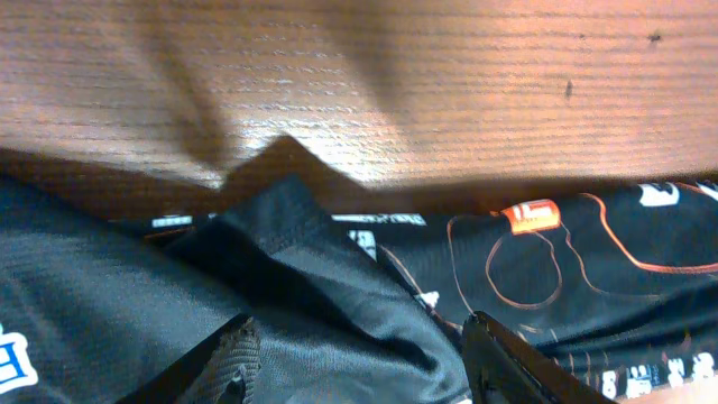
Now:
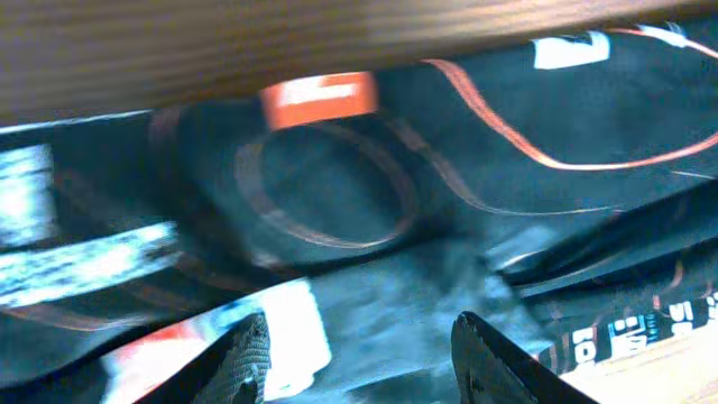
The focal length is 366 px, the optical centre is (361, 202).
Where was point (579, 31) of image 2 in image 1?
[660, 182]
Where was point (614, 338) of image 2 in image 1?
[629, 380]
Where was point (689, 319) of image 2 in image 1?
[680, 371]
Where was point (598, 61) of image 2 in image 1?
[672, 204]
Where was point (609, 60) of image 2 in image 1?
[678, 204]
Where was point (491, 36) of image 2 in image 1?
[613, 180]
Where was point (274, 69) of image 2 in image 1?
[495, 187]
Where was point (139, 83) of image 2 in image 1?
[423, 187]
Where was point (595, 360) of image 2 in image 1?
[614, 397]
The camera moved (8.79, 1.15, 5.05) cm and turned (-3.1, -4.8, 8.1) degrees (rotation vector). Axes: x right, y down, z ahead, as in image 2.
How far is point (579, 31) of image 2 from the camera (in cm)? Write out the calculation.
Match in image 1: (660, 182)
Lens distortion: small
Without the rotation = (660, 182) rotated by (3.1, 4.8, -8.1) degrees = (710, 112)
Shift in x = 710 - 579 = 131 px
Pixels from centre = 710 - 361 = 349 px
Depth = (focal length * move right - pixels from centre * move ahead) / shift = (366 * 8.79 - 349 * 5.05) / 131 = (3217.14 - 1762.45) / 131 = 1454.69 / 131 = 11.1 cm
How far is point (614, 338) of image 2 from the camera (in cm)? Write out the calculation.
Match in image 1: (629, 380)
Lens distortion: small
Without the rotation = (629, 380) rotated by (3.1, 4.8, -8.1) degrees = (695, 325)
Shift in x = 695 - 614 = 81 px
Pixels from centre = 695 - 361 = 334 px
Depth = (focal length * move right - pixels from centre * move ahead) / shift = (366 * 8.79 - 334 * 5.05) / 81 = (3217.14 - 1686.7) / 81 = 1530.44 / 81 = 18.9 cm
